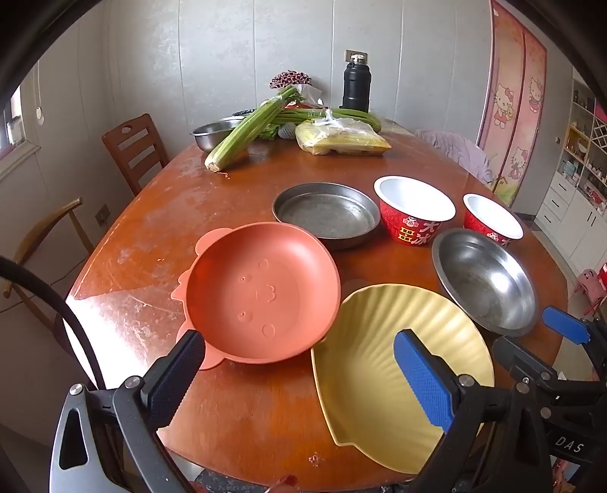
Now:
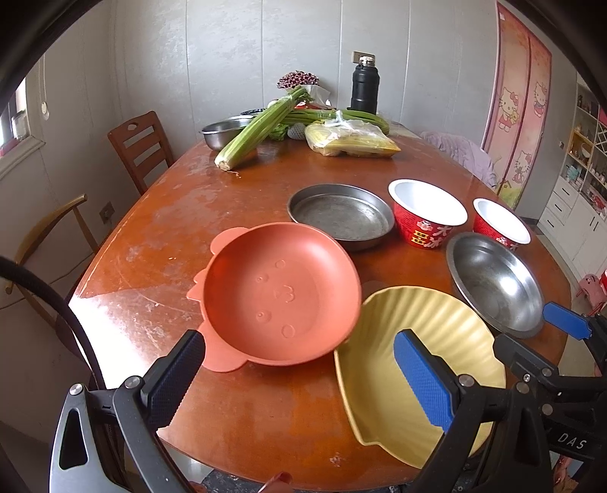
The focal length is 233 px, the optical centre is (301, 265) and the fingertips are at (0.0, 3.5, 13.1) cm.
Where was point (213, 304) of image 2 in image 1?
[195, 304]
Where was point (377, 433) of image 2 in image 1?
[353, 434]
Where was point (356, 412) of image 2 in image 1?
[332, 412]
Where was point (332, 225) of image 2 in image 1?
[318, 224]
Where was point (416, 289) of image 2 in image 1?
[399, 287]
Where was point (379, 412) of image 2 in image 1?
[356, 413]
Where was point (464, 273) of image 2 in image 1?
[452, 270]
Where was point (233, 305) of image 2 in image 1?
[215, 305]
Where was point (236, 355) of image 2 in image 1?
[214, 353]
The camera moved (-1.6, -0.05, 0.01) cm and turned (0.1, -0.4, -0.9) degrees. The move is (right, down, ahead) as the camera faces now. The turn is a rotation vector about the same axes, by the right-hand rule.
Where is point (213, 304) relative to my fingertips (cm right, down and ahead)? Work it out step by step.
In image 1: (195, 304)
Lens distortion: too large to triangulate
Estimated depth ≈ 18.5 cm
Right of the camera ≈ -7.4 cm
Down from the camera ≈ 3.3 cm
From the fingertips = (right, down, depth) - fingertips = (-7.4, 3.3, 18.5) - (0.0, 3.5, 13.1) = (-7.4, -0.2, 5.4) cm
Would the fingertips close on that exact spot? no
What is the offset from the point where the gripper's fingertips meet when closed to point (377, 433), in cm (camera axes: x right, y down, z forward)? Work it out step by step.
In image 1: (353, 434)
Lens distortion: too large to triangulate
Estimated depth ≈ 11.7 cm
Right of the camera ≈ 5.0 cm
Down from the camera ≈ 11.0 cm
From the fingertips = (right, down, depth) - fingertips = (5.0, 11.0, 11.7) - (0.0, 3.5, 13.1) = (5.0, 7.5, -1.4) cm
Would the fingertips close on that exact spot? no
